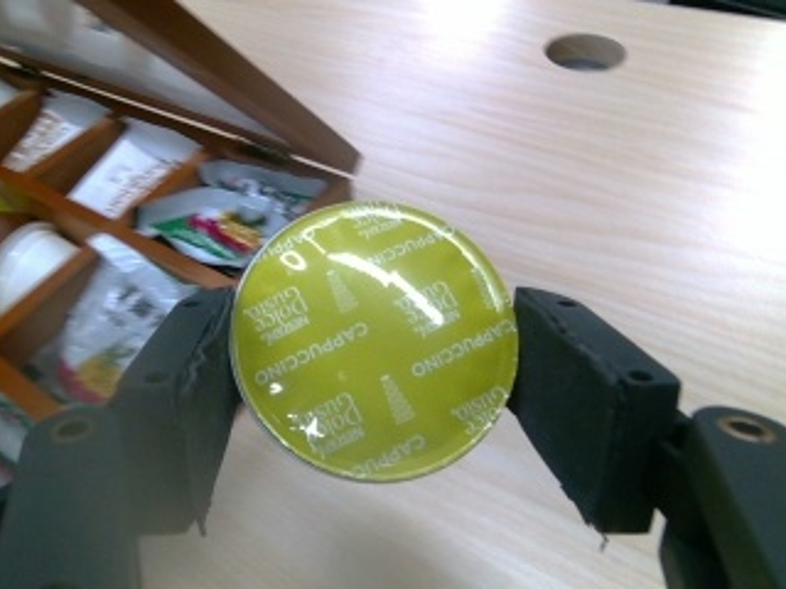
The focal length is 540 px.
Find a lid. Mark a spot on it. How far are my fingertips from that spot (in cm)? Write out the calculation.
Where the fingertips would meet: pixel (370, 325), depth ≈ 11.2 cm
Lid: pixel (374, 325), depth ≈ 9.1 cm
Ahead = object depth − fingertip depth = 9.1 − 11.2 = -2.1 cm
Right of the fingertips ≈ -0.1 cm
Down from the fingertips ≈ -0.1 cm
Total distance = √(ahead² + right² + down²) = √((-2.1)² + (-0.1)² + (-0.1)²) = 2.1 cm
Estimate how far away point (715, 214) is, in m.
0.243
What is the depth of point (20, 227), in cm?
22.4
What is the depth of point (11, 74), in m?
0.297
